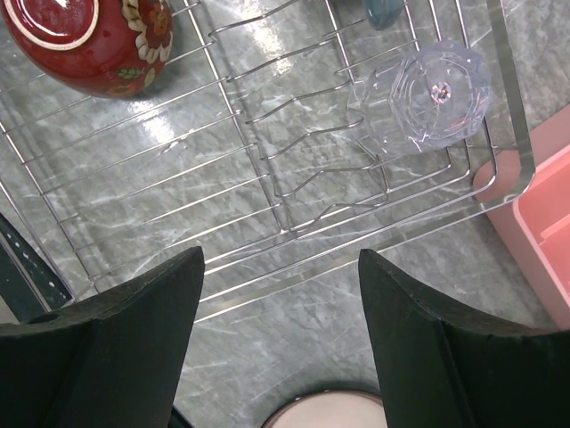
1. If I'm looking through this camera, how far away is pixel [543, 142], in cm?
30.2 cm
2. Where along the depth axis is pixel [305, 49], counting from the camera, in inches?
12.6 in
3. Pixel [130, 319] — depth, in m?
0.084 m
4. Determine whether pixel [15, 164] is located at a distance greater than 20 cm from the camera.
Yes
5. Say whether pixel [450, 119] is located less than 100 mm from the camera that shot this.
No
